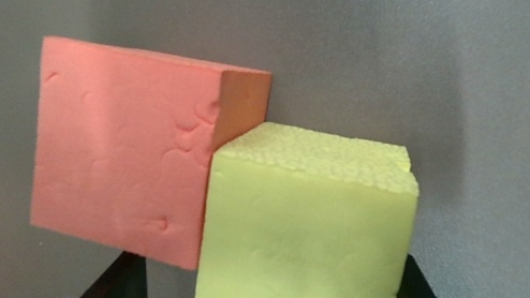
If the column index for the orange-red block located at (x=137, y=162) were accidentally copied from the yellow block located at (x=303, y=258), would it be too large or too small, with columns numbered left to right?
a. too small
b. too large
b
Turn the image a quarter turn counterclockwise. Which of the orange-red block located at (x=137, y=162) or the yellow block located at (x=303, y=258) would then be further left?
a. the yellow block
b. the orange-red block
b
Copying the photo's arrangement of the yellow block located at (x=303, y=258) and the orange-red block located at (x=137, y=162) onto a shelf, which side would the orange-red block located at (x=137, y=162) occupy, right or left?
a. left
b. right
a
